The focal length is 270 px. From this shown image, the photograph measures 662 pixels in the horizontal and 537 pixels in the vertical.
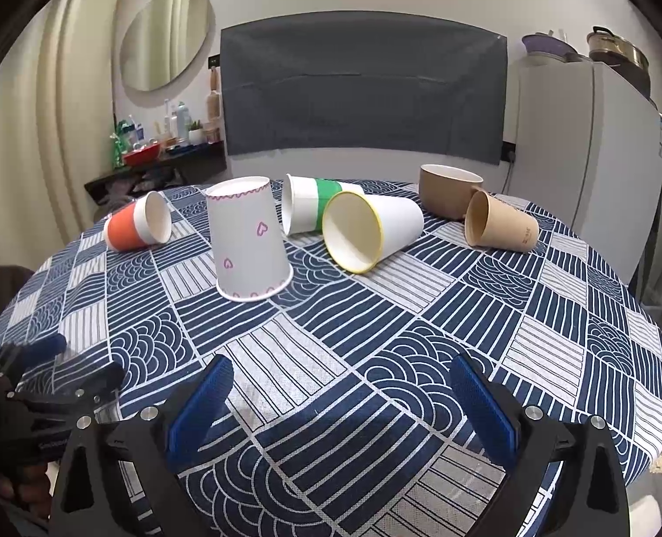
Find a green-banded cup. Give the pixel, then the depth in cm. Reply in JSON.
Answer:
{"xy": [315, 202], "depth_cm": 28.9}

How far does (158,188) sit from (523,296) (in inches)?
46.56

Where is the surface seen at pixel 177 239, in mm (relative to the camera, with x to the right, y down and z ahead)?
(-215, -43, 334)

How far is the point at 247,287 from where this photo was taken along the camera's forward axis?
21.7cm

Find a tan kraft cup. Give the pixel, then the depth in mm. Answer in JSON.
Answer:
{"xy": [499, 222], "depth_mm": 263}

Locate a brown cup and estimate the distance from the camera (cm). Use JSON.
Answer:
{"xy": [448, 189], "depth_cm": 33.9}

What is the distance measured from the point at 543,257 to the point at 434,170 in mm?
221

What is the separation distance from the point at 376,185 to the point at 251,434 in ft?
1.592

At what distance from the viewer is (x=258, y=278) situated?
0.217 metres

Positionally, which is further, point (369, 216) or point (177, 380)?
point (369, 216)

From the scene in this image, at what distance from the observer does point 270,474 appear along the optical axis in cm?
10.2

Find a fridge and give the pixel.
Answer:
[601,165]

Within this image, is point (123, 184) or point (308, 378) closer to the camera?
point (308, 378)

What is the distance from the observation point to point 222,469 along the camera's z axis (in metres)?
0.102

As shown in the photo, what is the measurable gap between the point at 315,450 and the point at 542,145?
1123mm

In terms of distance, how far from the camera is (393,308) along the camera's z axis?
213mm

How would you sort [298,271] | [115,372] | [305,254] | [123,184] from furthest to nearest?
[123,184] > [305,254] > [298,271] > [115,372]

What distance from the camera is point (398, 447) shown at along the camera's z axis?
0.117 meters

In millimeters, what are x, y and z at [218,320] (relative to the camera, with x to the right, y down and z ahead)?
(-92, 41, 203)

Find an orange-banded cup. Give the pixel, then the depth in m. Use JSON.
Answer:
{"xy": [138, 224], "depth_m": 0.278}

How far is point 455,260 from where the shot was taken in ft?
0.902

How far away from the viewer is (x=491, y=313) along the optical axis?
202mm

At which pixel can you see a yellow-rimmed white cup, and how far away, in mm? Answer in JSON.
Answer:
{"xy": [369, 231], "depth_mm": 238}
